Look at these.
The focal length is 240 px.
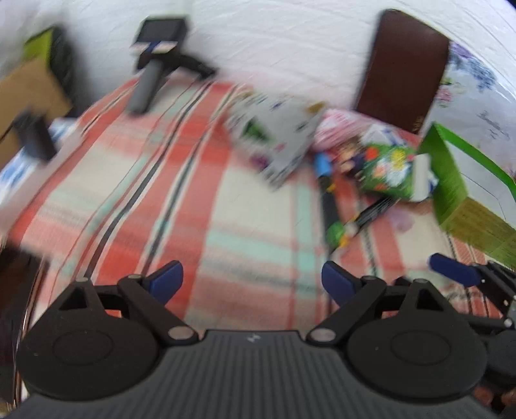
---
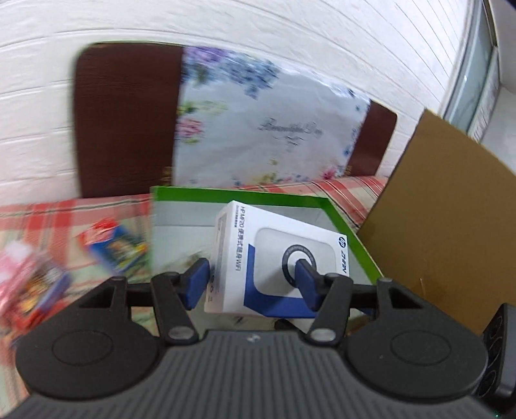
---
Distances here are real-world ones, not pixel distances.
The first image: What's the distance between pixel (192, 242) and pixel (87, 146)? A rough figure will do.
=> I'd say 9 inches.
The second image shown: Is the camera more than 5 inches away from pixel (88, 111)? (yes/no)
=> yes
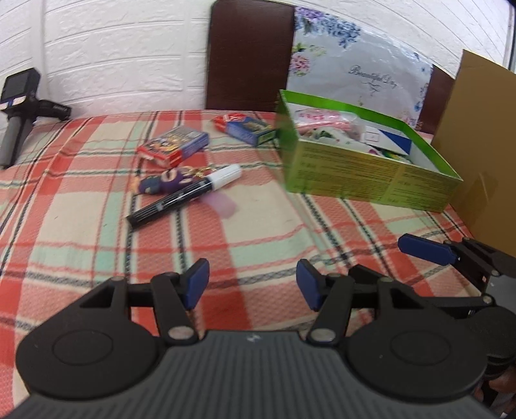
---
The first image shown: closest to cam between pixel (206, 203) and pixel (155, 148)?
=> It's pixel (206, 203).
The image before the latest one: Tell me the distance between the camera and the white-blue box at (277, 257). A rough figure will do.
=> Its depth is about 6 inches.
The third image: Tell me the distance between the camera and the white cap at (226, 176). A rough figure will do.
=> Somewhere near 10 inches.
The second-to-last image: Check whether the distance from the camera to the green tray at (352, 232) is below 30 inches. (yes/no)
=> yes
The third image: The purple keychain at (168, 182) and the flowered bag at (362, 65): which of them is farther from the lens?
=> The flowered bag is the farther one.
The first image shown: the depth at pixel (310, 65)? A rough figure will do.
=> About 16 inches.
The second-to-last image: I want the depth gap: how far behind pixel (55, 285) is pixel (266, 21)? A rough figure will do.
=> Just about 5 inches.
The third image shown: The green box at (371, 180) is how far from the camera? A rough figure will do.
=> I'd estimate 11 inches.
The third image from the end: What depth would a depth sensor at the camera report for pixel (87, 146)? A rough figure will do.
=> Its depth is about 11 inches.
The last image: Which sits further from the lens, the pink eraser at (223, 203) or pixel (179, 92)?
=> Pixel (179, 92), it's more distant.
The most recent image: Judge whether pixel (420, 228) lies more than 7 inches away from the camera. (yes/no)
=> yes
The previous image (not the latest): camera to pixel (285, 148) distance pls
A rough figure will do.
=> The depth is 20 inches.
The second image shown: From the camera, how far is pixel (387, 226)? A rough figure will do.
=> I'd say 12 inches.
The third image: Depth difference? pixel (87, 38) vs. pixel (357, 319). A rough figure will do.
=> Pixel (87, 38) sits 6 inches further back.
